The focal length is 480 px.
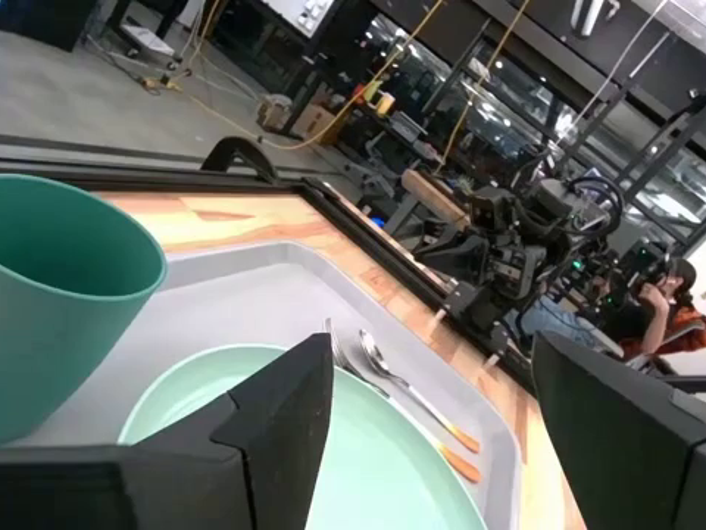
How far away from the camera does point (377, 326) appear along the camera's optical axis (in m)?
0.574

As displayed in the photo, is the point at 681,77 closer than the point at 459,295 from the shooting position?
No

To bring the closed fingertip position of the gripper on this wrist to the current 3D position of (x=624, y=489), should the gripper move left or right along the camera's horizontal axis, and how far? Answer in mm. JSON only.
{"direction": "right", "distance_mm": 23}

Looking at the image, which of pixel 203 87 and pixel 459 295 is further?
pixel 203 87

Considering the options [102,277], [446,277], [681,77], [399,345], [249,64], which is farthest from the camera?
[249,64]

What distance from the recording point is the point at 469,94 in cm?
467.1

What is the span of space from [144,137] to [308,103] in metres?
2.389

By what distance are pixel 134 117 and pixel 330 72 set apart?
231.8 cm

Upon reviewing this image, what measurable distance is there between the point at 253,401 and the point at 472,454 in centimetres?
44.8

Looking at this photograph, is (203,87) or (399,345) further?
(203,87)

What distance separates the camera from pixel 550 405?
0.092 meters

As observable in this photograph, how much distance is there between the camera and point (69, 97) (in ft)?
9.412

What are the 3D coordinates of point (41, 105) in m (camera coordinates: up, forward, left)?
(0.830, 2.593, 1.613)

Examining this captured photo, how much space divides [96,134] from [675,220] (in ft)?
16.000

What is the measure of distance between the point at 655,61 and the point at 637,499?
5527mm

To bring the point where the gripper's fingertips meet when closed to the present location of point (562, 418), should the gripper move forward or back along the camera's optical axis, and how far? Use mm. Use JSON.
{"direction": "back", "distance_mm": 21}

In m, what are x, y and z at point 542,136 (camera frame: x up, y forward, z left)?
(1.284, 4.627, -1.891)

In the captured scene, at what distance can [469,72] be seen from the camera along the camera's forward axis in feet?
15.306

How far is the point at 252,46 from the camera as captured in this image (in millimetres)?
5246

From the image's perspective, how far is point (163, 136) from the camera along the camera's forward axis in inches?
128.47

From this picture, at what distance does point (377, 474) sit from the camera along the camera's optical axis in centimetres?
35.1

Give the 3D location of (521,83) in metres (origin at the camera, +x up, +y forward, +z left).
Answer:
(1.800, 4.608, -1.673)

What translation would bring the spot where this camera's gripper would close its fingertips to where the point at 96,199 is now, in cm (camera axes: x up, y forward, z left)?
(5.1, 12.4, 13.8)

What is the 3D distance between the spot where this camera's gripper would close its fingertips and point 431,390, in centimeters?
44.0

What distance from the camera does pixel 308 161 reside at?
16.041ft

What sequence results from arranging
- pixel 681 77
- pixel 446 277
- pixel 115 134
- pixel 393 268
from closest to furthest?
pixel 393 268
pixel 446 277
pixel 115 134
pixel 681 77

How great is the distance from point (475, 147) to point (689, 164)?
2.058m
